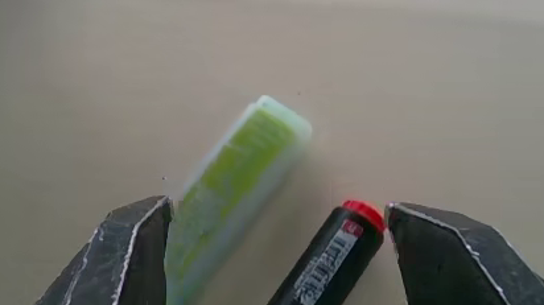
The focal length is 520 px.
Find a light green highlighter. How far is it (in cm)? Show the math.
Pixel: (237, 178)
Endpoints: (185, 188), (244, 231)
Span in pixels = √((244 − 185)² + (231 − 188)²) = 73 px
True span ≈ 2.3 cm
Distance = focal length × true span ÷ span in pixels = 520 × 2.3 ÷ 73 = 16.4 cm
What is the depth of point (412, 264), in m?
0.093
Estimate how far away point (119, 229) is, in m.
0.078
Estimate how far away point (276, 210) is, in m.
0.166
